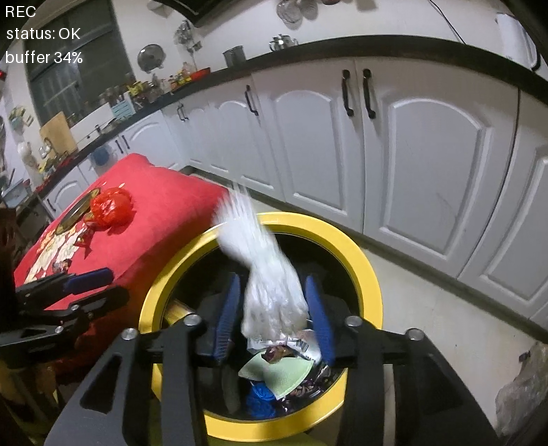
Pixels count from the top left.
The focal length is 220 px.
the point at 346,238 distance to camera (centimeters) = 22.6
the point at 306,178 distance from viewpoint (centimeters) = 78.1
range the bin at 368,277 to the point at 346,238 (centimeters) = 5.4
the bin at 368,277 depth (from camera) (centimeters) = 18.5
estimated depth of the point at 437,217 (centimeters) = 45.2
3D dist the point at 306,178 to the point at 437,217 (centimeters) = 48.1
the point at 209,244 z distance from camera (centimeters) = 29.1
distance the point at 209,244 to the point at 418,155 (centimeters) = 48.8
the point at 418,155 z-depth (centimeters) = 41.0
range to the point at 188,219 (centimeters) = 27.5
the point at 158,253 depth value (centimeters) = 24.9
